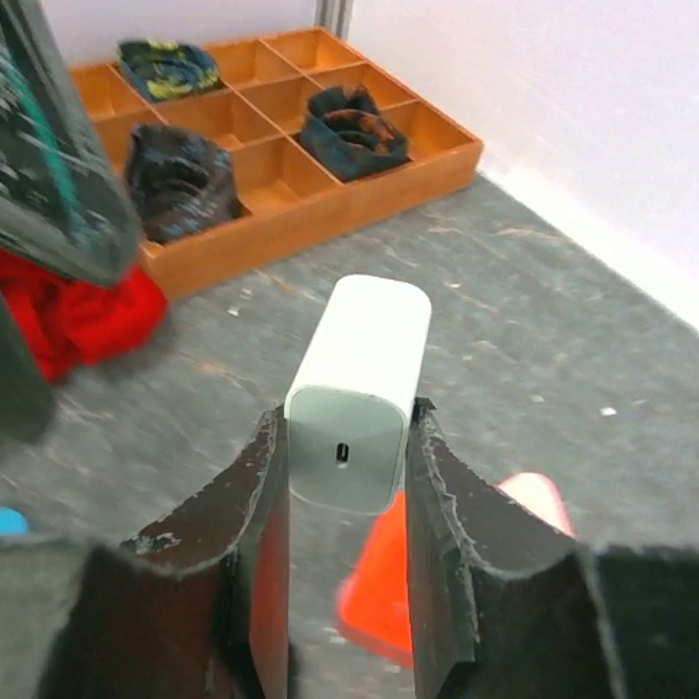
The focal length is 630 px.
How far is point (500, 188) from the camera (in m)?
0.642
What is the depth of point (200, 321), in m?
0.454
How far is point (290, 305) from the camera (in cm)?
48.0
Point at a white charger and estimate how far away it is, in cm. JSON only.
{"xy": [356, 379], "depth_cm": 13.3}
